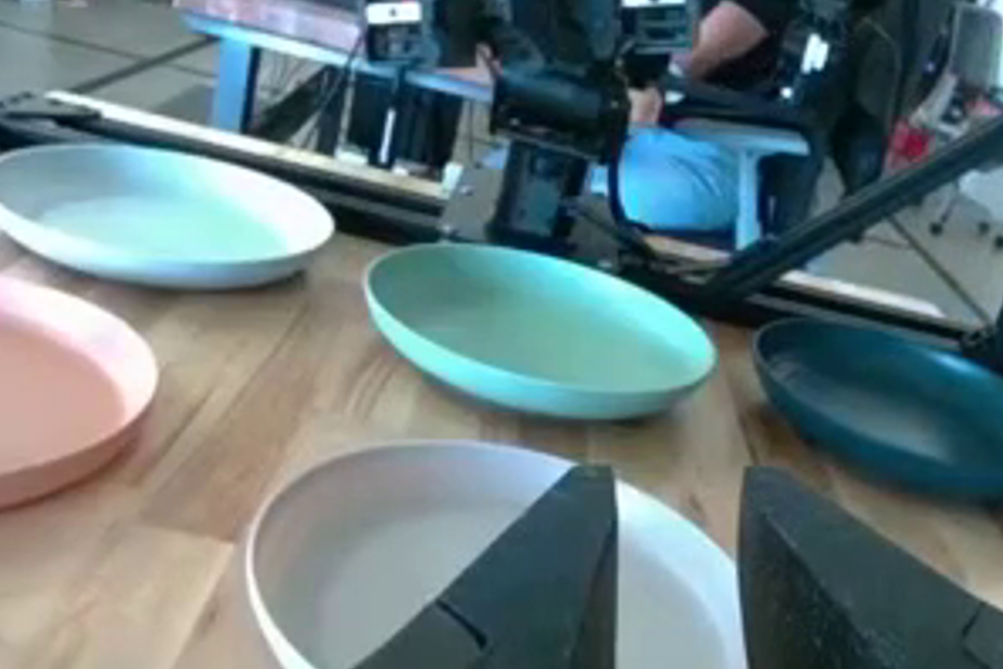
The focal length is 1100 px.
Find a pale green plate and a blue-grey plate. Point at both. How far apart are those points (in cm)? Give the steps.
Pale green plate: pixel (542, 336), depth ≈ 65.3 cm
Blue-grey plate: pixel (903, 407), depth ≈ 69.9 cm
Difference in the image plane ≈ 23.3 cm
Depth difference = 69.9 - 65.3 = 4.6 cm
Total distance = sqrt(difference in the image plane^2 + depth difference^2) = sqrt(23.3^2 + 4.6^2) = 23.7 cm
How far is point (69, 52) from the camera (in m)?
4.341
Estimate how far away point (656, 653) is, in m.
0.397
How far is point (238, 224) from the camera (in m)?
0.675
